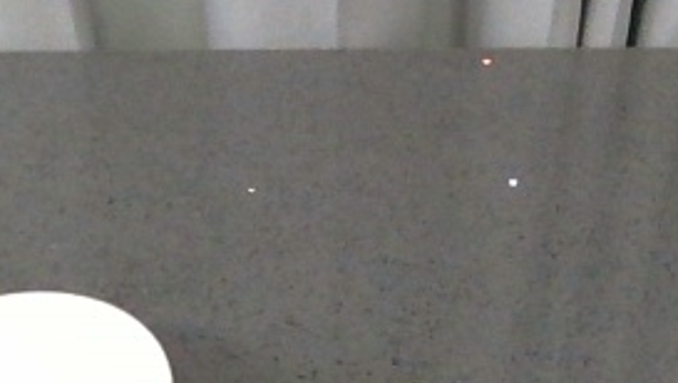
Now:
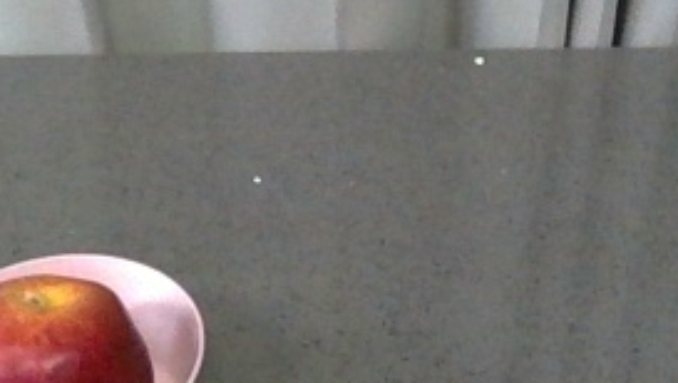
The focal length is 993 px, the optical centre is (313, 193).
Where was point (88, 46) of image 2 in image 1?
[74, 41]
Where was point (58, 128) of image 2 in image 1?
[42, 131]
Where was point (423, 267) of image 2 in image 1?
[427, 289]
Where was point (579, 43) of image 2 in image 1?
[593, 42]
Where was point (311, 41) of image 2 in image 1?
[310, 37]
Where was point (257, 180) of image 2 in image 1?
[251, 190]
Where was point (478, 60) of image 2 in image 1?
[485, 61]
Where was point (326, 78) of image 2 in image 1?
[326, 78]
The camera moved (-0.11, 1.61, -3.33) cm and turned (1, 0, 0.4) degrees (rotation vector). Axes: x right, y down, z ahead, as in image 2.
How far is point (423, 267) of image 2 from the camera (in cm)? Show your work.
Match in image 1: (427, 289)
Lens distortion: small
Corrected for the turn = (427, 289) rotated by (-1, 0, -0.4) degrees = (428, 306)
Parallax in y = 306 - 267 = 39 px
Pixels from centre = 306 - 193 = 113 px
Depth = (focal length * move down - pixels from centre * move ahead) / parallax = (993 * 1.61 - 113 * (-3.33)) / 39 = (1598.73 - (-376.29)) / 39 = 1975.02 / 39 = 50.6 cm
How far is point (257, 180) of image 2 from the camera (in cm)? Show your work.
Match in image 1: (251, 190)
Lens distortion: small
Corrected for the turn = (251, 190) rotated by (-1, 0, -0.4) degrees = (251, 208)
Parallax in y = 208 - 180 = 28 px
Pixels from centre = 208 - 193 = 15 px
Depth = (focal length * move down - pixels from centre * move ahead) / parallax = (993 * 1.61 - 15 * (-3.33)) / 28 = (1598.73 - (-49.95)) / 28 = 1648.68 / 28 = 58.9 cm
